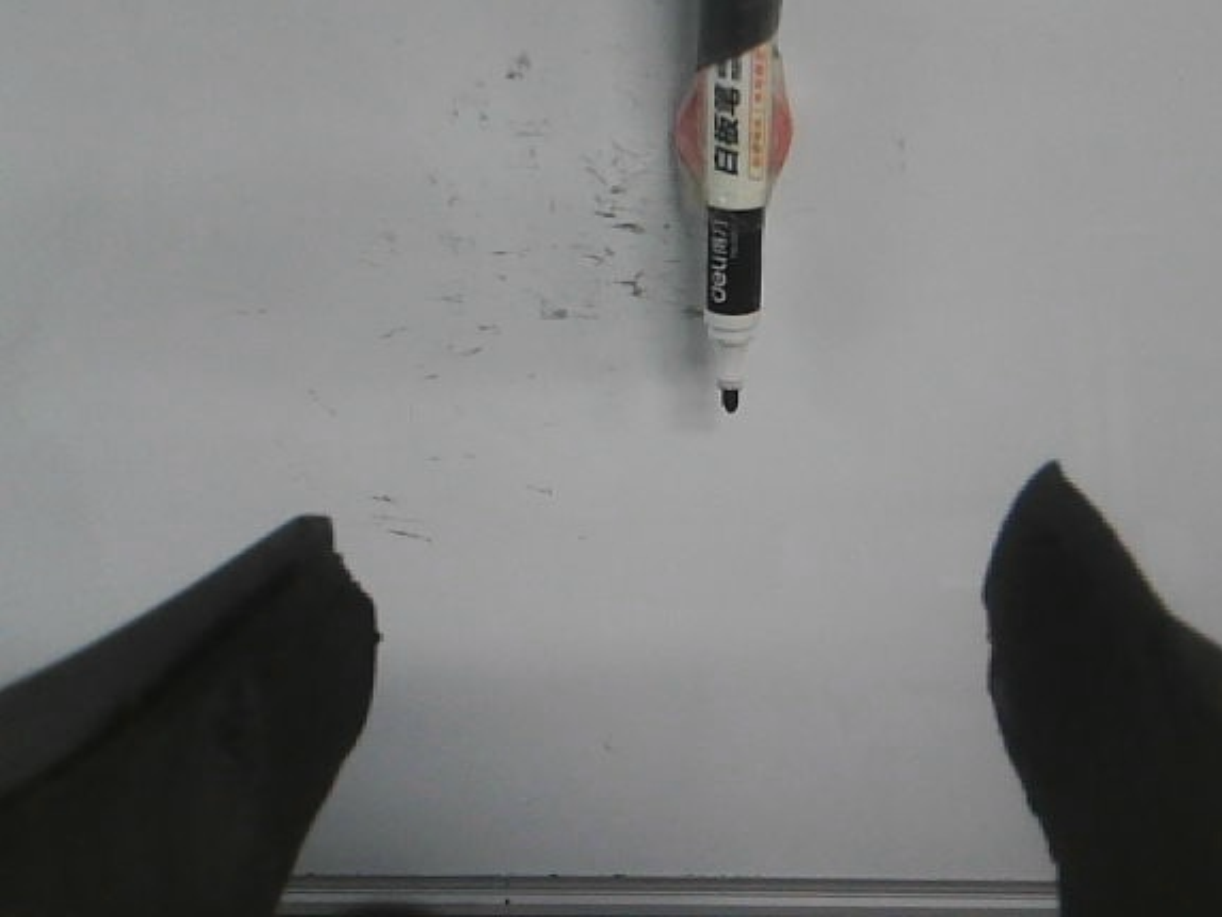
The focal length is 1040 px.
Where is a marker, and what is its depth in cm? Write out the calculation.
Position in the image: (734, 129)
Edges: (681, 153), (785, 153)
Size in pixels = 785 - 681 = 104 px
Actual size ≈ 2.7 cm
Depth = focal length * actual size / size in pixels = 1040 * 2.7 / 104 = 27.0 cm
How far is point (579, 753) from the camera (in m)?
0.353
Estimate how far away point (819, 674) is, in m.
0.341
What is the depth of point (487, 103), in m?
0.273
